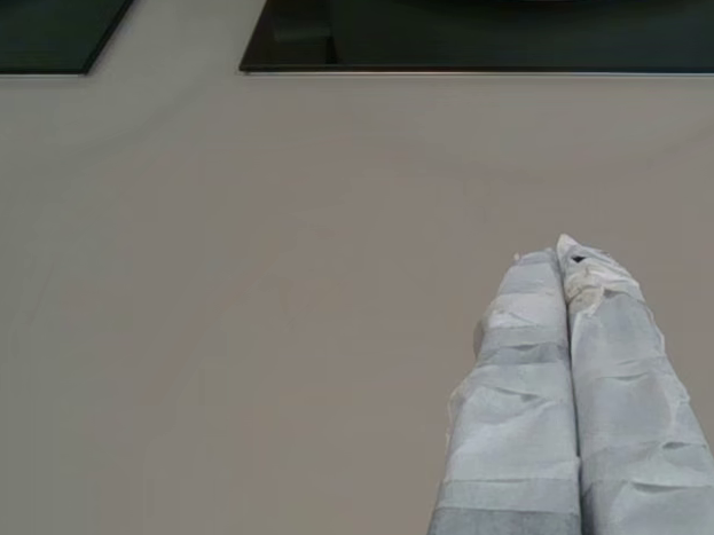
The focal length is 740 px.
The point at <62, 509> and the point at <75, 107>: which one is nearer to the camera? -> the point at <62, 509>
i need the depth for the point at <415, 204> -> It's about 307 mm away.
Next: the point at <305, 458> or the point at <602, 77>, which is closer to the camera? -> The point at <305, 458>, by the look of it.
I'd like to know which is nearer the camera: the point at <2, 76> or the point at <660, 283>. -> That's the point at <660, 283>.
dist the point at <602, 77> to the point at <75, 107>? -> I get 253 mm.
